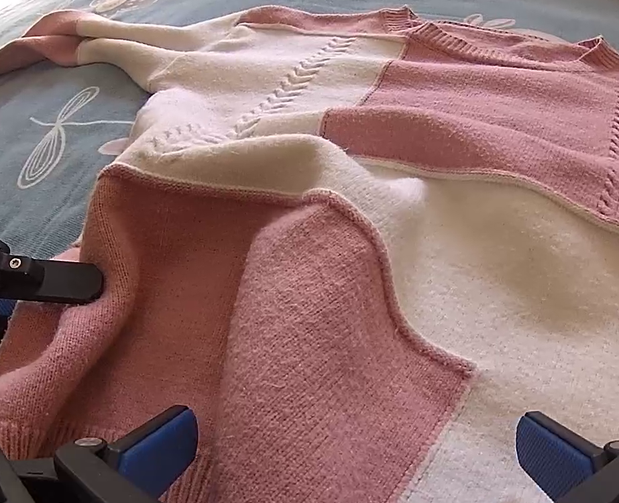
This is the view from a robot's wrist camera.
Operator: What distance separates the surface at 448,237 from the camera (millimeters)? Format: JSON
Robot: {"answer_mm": 226}
Operator: What is the direct line distance between the surface at 419,239 and the surface at 188,232 (millimeters)? Format: JSON
Robot: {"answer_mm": 104}
Operator: distance from camera to the surface at 419,239 (millimeters)? Format: JSON
Robot: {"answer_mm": 225}
Operator: In terms of distance to the camera, which is greater: the surface at 188,232 or the surface at 416,370? Format: JSON
Robot: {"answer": "surface at 188,232"}
Operator: Compute the norm of the vector from the surface at 90,409 to the surface at 416,370. Answer in millimeters. Format: JSON
Robot: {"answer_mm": 130}
Operator: Give me the range from the camera to the surface at 90,409. Answer in millimeters. Format: JSON
Robot: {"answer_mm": 181}
